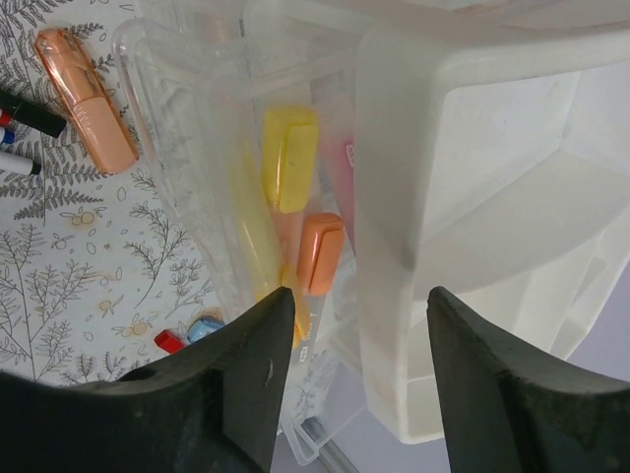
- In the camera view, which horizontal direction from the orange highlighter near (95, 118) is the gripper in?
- Right
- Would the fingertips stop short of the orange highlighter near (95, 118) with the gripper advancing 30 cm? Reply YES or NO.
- NO
